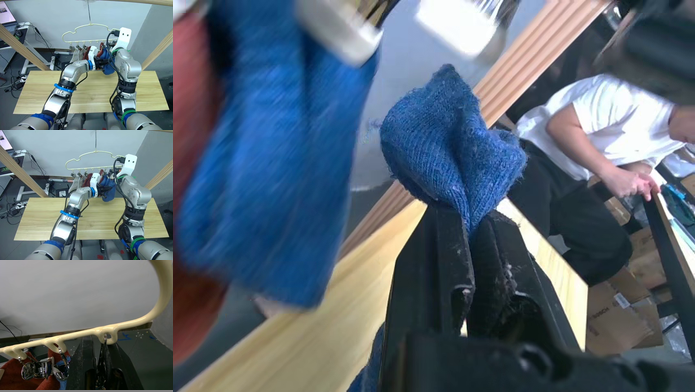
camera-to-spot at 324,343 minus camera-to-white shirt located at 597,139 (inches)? -27.4 inches
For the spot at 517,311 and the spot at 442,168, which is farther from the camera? the spot at 442,168
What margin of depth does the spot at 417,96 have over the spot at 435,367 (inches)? 2.1 inches
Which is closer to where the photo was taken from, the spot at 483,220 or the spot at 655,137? the spot at 483,220
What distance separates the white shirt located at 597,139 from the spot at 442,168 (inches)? 39.7 inches
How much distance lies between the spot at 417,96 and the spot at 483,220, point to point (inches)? 1.8 inches
